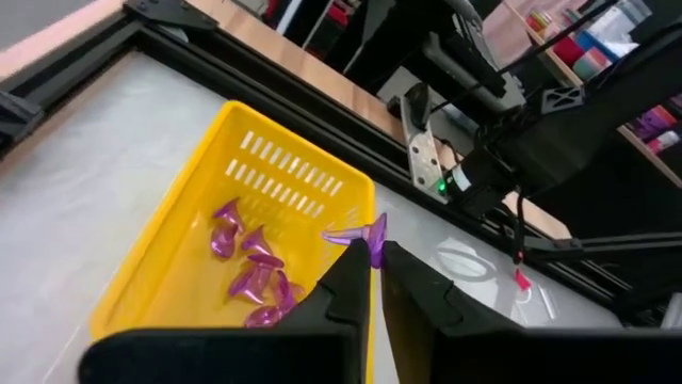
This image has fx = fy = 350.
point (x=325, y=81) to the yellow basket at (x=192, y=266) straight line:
31.1 cm
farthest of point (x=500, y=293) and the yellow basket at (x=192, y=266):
Point (x=500, y=293)
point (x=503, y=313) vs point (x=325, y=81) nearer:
Point (x=503, y=313)
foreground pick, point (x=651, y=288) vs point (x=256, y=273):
Point (x=256, y=273)
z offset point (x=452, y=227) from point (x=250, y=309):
20.1 cm
